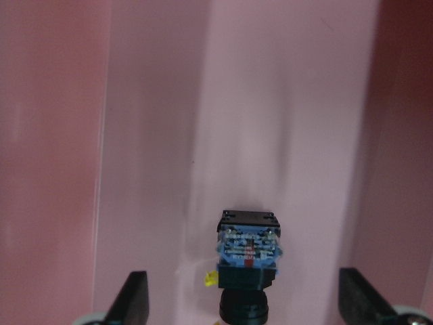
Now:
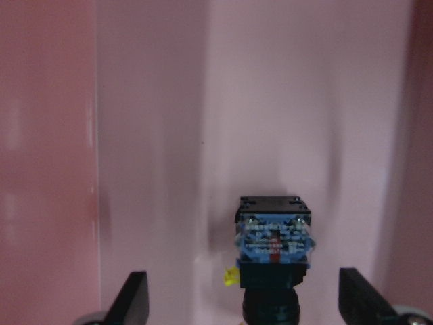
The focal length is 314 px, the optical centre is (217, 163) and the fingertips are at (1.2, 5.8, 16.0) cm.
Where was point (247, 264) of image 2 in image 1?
[225, 268]
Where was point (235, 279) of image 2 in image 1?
[214, 280]
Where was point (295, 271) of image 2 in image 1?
[266, 276]
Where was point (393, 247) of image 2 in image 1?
[349, 259]
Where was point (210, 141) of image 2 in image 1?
[200, 161]
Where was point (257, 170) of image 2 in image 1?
[238, 189]
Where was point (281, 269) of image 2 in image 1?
[253, 273]
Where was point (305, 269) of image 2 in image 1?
[274, 274]
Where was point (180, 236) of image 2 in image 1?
[168, 242]
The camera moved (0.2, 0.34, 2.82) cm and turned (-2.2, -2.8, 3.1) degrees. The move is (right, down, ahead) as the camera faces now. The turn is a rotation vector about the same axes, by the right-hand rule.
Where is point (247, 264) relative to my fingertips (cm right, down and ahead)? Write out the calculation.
Match in image 1: (225, 268)
Lens distortion: small
Corrected for the turn = (225, 268) rotated by (2.2, 2.8, -3.1) degrees = (245, 254)
Parallax in y = 254 − 264 = -10 px
Pixels from centre = 254 − 163 = 91 px
Depth = (focal length × move down − pixels from centre × move ahead) / parallax = (314 × 0.34 − 91 × 2.82) / (-10) = (106.76 − 256.62) / (-10) = -149.86 / (-10) = 15.0 cm
Right of the camera = (x − centre x) × depth / focal length = (247 − 217) × 15.0 / 314 = 1.4 cm
Down from the camera = (y − centre y) × depth / focal length = (264 − 163) × 15.0 / 314 = 4.8 cm
From the fingertips = (right, down, depth) − fingertips = (1.4, 4.8, 15.0) − (1.2, 5.8, 16.0) = (0.2, -1.0, -1.0) cm
Between the fingers? maybe
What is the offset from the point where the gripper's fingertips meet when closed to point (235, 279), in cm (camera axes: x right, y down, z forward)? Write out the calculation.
Match in image 1: (214, 280)
Lens distortion: small
Corrected for the turn = (214, 280) rotated by (2.2, 2.8, -3.1) degrees = (235, 266)
Parallax in y = 266 − 279 = -13 px
Pixels from centre = 266 − 163 = 103 px
Depth = (focal length × move down − pixels from centre × move ahead) / parallax = (314 × 0.34 − 103 × 2.82) / (-13) = (106.76 − 290.46) / (-13) = -183.7 / (-13) = 14.1 cm
Right of the camera = (x − centre x) × depth / focal length = (235 − 217) × 14.1 / 314 = 0.8 cm
Down from the camera = (y − centre y) × depth / focal length = (279 − 163) × 14.1 / 314 = 5.2 cm
From the fingertips = (right, down, depth) − fingertips = (0.8, 5.2, 14.1) − (1.2, 5.8, 16.0) = (-0.4, -0.6, -1.9) cm
Between the fingers? yes
